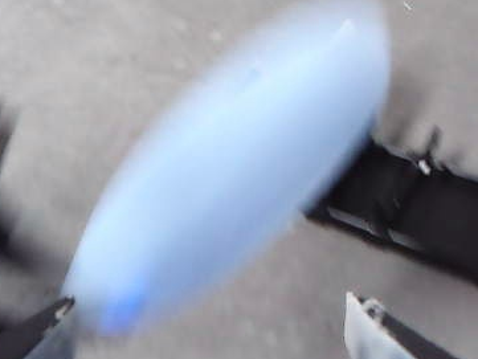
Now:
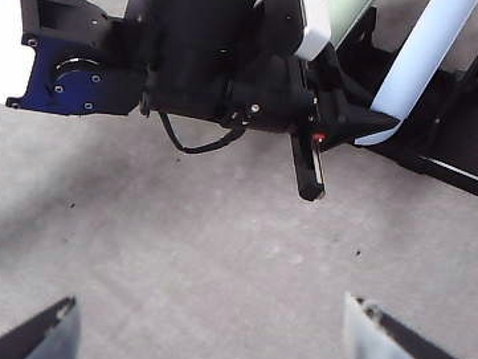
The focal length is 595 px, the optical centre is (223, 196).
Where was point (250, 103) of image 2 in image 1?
moved
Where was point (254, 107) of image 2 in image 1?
moved
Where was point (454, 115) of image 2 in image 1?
[412, 192]
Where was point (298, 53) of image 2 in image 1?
moved
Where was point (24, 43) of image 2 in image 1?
moved
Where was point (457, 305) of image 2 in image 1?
out of view
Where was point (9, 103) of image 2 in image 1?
moved
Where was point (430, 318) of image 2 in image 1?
out of view
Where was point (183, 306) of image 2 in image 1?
out of view
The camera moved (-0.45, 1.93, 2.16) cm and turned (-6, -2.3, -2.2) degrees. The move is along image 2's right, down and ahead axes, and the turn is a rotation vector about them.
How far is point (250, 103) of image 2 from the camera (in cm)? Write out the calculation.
Match in image 1: it moved, so can't triangulate
Depth by eye ≈ 39.3 cm
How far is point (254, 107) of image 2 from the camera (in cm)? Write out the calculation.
Match in image 1: it moved, so can't triangulate
Depth by eye ≈ 39.6 cm
